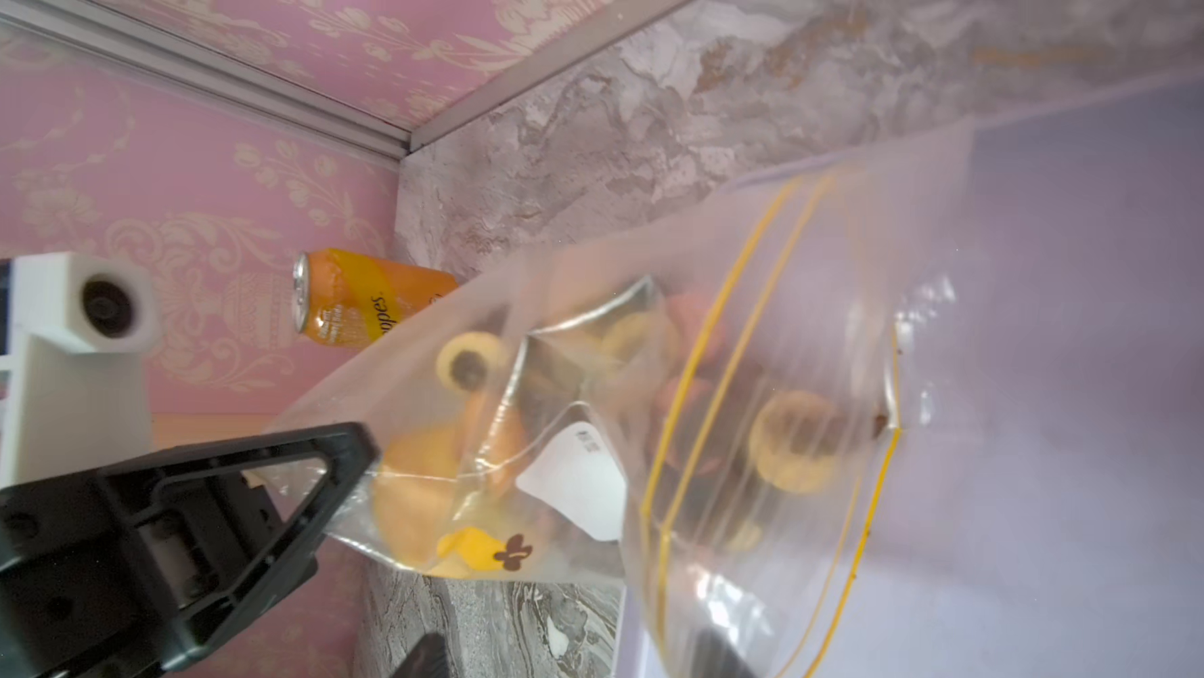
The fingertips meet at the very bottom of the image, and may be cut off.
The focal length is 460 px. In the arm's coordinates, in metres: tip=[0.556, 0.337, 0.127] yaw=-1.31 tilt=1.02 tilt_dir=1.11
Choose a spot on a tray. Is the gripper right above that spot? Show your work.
Tray: at (1075, 422)
Where the gripper would land: (796, 581)
Gap right in the image ≈ 0.071 m
Gap up in the image ≈ 0.047 m
Image right, in the arm's axes = (cos(yaw), sin(yaw)) = (cos(-1.31), sin(-1.31)) = (0.258, -0.966)
Image up, in the arm's axes = (-sin(yaw), cos(yaw)) = (0.966, 0.258)
Move = gap right × image right + gap up × image up = 0.071 × (0.258, -0.966) + 0.047 × (0.966, 0.258) = (0.064, -0.056) m
Target = tip + move = (0.556, 0.337) + (0.064, -0.056) = (0.620, 0.281) m
Length of the move = √(0.064² + (-0.056)²) = 0.085 m
Lined up (within 0.02 m)? 0.085 ≥ 0.02, so no
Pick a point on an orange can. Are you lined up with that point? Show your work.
Orange can: at (364, 303)
Where the gripper would land: (796, 581)
Gap right in the image ≈ -0.245 m
Gap up in the image ≈ 0.139 m
Image right, in the arm's axes = (cos(yaw), sin(yaw)) = (cos(-1.31), sin(-1.31)) = (0.258, -0.966)
Image up, in the arm's axes = (-sin(yaw), cos(yaw)) = (0.966, 0.258)
Move = gap right × image right + gap up × image up = -0.245 × (0.258, -0.966) + 0.139 × (0.966, 0.258) = (0.071, 0.273) m
Target = tip + move = (0.556, 0.337) + (0.071, 0.273) = (0.627, 0.610) m
Length of the move = √(0.071² + 0.273²) = 0.282 m
Lined up (within 0.02 m)? 0.282 ≥ 0.02, so no
